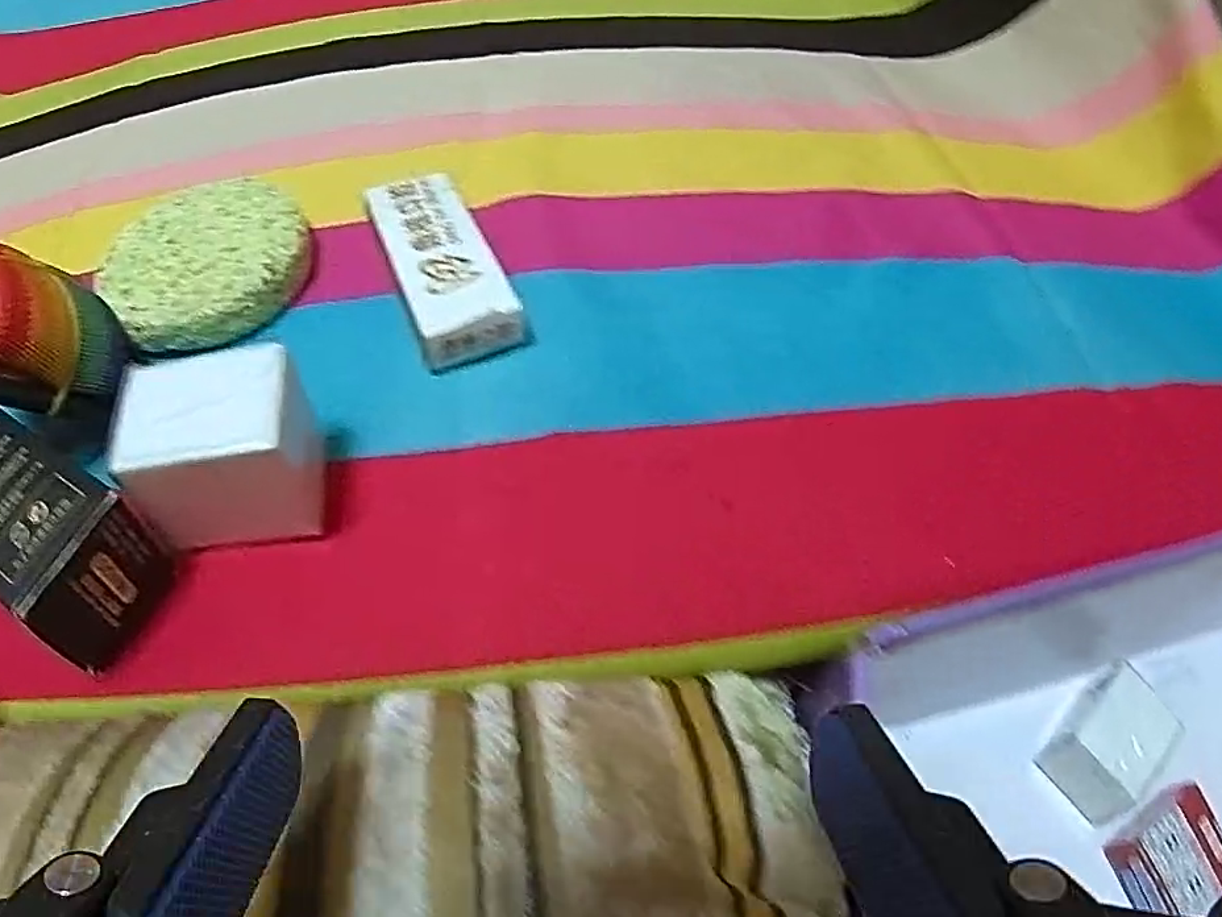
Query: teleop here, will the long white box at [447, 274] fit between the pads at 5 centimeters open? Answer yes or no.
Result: yes
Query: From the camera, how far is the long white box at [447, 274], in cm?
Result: 23.3 centimeters
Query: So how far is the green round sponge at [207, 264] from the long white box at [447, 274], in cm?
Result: 8.3 centimeters
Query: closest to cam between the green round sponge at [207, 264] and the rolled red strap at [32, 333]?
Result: the rolled red strap
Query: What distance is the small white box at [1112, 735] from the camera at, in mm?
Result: 235 millimeters
